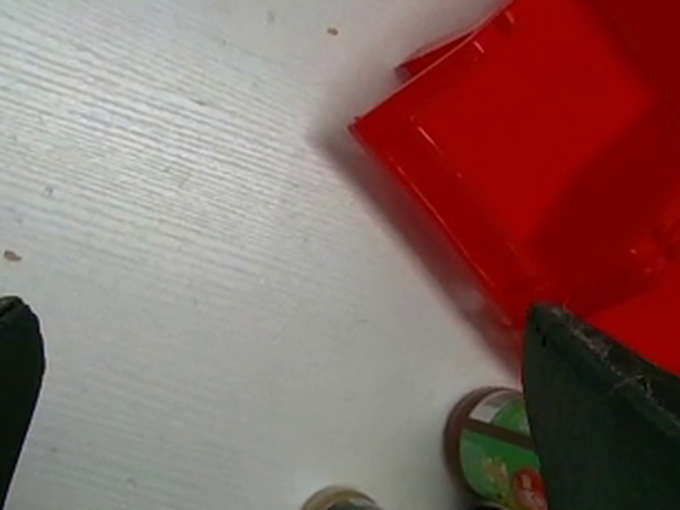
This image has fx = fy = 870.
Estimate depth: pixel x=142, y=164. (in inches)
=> Approximately 14.3in
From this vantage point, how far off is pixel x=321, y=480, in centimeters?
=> Approximately 39.4cm
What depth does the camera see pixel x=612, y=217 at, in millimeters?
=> Approximately 371mm
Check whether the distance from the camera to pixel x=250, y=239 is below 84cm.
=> Yes
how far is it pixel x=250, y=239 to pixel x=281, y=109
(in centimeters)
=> Approximately 6.0cm
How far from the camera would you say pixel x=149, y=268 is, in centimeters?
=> Approximately 36.3cm
